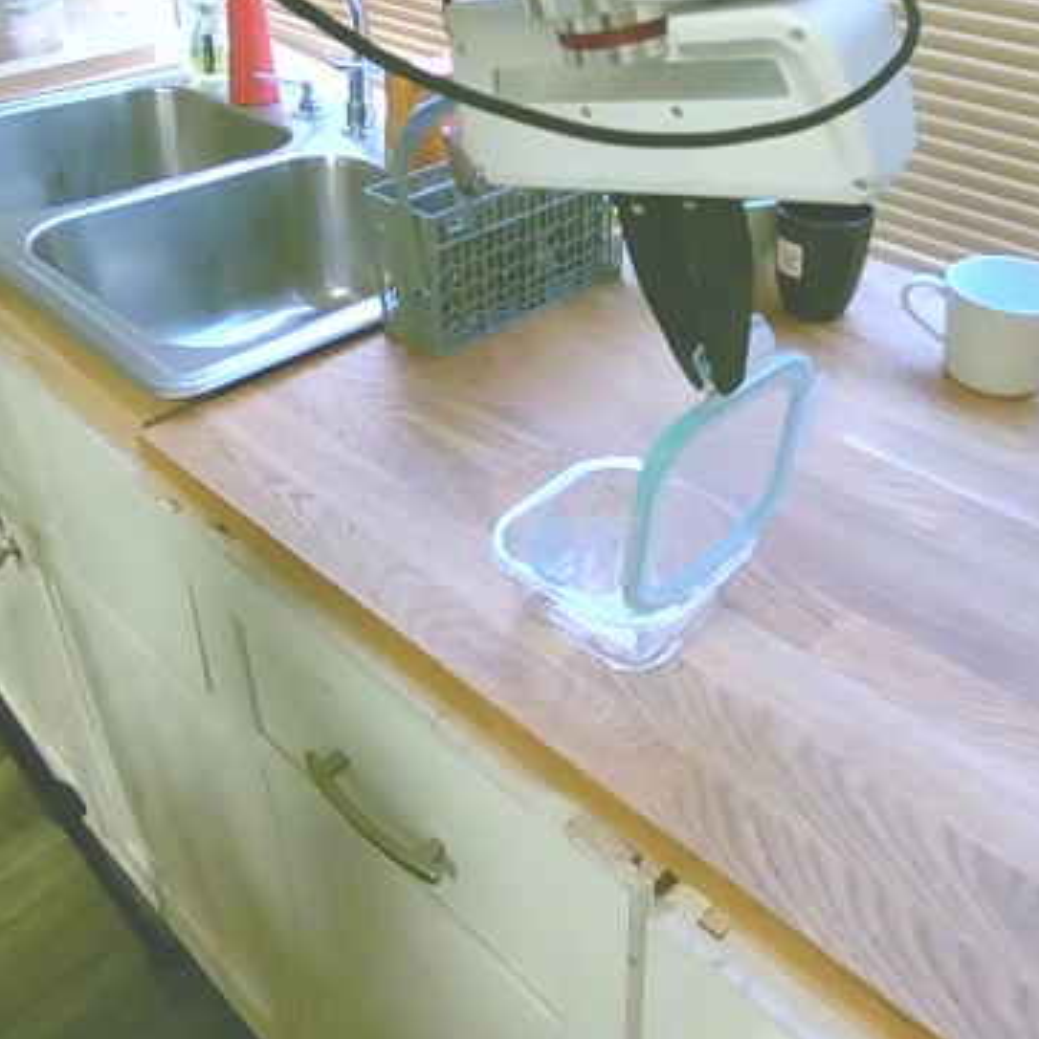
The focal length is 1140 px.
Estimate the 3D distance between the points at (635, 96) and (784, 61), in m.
0.069
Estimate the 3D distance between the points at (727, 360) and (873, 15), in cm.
16.2
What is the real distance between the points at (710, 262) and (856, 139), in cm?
9.8
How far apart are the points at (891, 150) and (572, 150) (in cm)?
13.6
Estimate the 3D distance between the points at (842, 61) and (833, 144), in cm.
3.1
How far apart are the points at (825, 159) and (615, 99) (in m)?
0.091
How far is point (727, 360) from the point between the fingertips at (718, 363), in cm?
1.8
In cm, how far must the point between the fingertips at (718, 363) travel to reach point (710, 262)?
6.0
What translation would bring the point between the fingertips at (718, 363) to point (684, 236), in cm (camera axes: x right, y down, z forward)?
-1.9, -5.2, -4.1
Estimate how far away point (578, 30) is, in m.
0.420
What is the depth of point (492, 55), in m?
0.471
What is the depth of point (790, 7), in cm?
36.5
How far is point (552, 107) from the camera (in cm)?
46.4
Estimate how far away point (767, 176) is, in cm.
41.5
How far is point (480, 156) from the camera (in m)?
0.507
